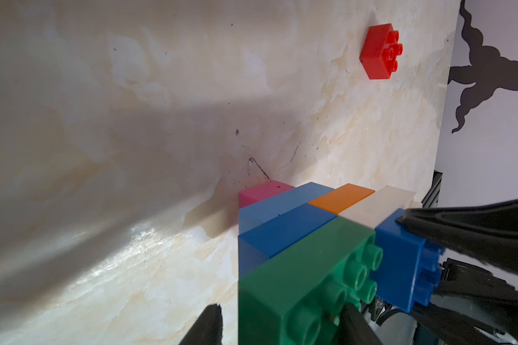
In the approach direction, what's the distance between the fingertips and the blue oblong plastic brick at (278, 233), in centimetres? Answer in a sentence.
The approach-axis offset between the TCP and the blue oblong plastic brick at (278, 233) is 2.5 centimetres.
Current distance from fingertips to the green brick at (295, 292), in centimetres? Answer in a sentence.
The green brick at (295, 292) is located 2.5 centimetres from the end effector's fingertips.
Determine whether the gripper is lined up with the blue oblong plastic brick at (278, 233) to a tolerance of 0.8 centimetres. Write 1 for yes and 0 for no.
0
